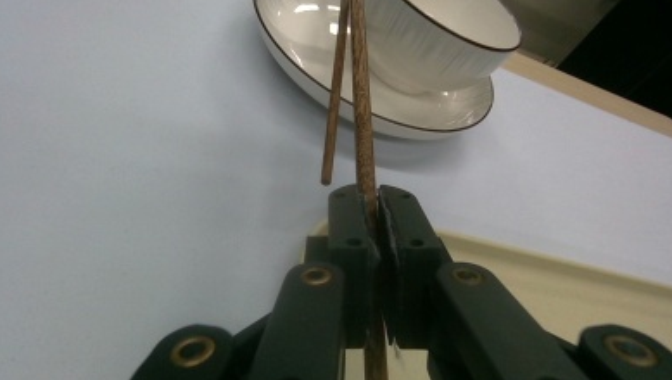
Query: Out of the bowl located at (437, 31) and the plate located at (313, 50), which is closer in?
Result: The nearer one is the bowl.
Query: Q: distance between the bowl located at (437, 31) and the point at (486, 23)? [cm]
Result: It's about 8.8 cm.
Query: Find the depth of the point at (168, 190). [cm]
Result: Roughly 16.6 cm.
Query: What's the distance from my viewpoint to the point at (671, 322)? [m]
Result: It's about 0.249 m away.
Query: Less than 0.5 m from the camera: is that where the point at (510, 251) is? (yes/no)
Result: yes
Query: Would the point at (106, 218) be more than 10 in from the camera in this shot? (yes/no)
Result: no
